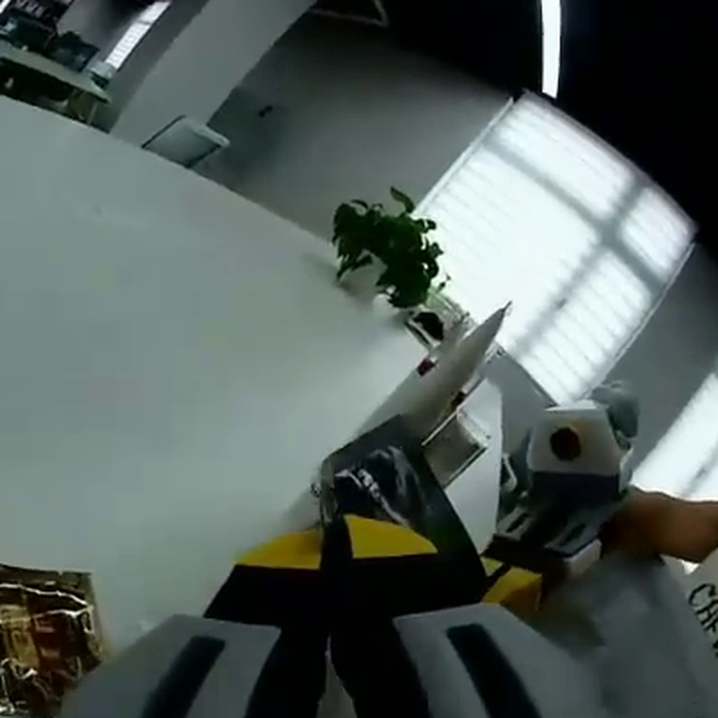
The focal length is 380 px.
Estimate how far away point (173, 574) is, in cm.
14.3
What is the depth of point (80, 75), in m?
1.81
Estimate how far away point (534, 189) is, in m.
2.22
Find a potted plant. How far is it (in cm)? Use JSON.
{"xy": [379, 240], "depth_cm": 102.6}
